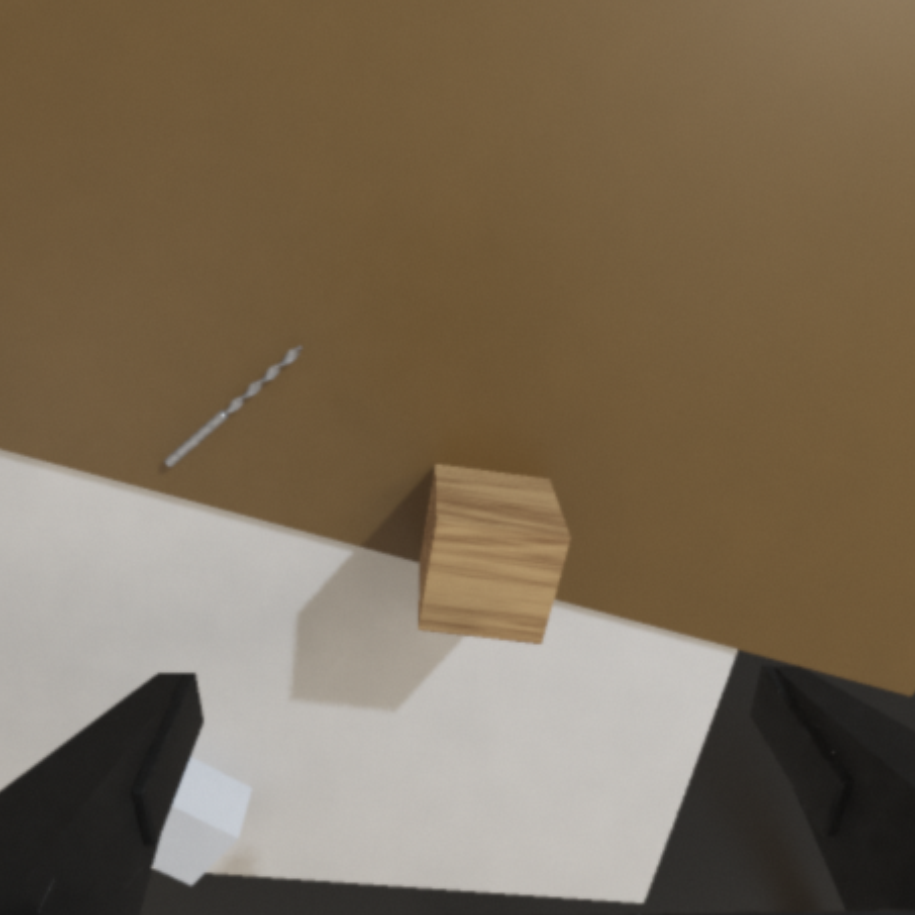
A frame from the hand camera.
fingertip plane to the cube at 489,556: 6.6 cm
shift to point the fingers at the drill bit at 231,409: left by 6.5 cm; up by 1.9 cm
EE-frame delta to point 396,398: left by 1.7 cm; up by 2.1 cm; forward by 10.2 cm
